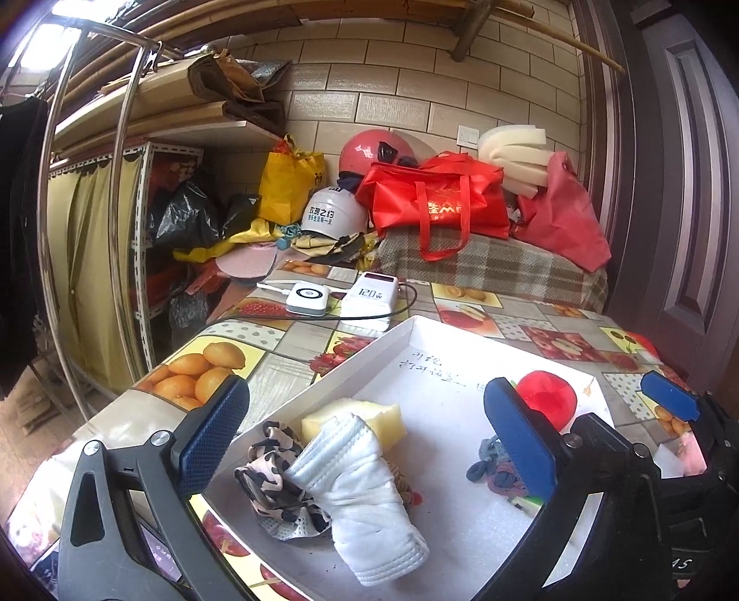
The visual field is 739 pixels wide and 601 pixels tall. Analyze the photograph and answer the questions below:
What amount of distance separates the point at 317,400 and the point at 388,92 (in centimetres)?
110.2

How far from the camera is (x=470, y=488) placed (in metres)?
0.16

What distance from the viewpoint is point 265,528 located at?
4.43 inches

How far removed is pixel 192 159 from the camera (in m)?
0.81

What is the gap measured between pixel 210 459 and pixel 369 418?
0.337 feet

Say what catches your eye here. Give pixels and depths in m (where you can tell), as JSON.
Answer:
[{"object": "leopard scrunchie", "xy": [268, 481], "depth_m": 0.103}, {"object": "door", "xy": [684, 185]}, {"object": "rolled white cloth", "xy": [356, 495], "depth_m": 0.106}, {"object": "white tray", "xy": [430, 370], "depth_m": 0.305}, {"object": "yellow sponge", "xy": [365, 414]}]

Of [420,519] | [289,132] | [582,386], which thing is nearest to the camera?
[420,519]

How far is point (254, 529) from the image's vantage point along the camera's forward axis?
11.5 cm

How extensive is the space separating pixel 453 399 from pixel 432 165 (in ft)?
2.25

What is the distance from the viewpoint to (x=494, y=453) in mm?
164

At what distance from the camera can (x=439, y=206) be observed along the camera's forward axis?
26.28 inches

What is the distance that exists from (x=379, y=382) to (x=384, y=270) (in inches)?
20.26

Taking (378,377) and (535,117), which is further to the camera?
(535,117)

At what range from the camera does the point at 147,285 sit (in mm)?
744

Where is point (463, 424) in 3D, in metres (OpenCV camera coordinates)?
(0.087, 0.108, 0.227)

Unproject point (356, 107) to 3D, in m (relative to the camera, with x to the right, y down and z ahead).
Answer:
(-0.034, -0.742, 0.895)

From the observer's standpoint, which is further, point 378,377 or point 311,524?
point 378,377

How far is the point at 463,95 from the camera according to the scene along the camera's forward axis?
0.83 metres
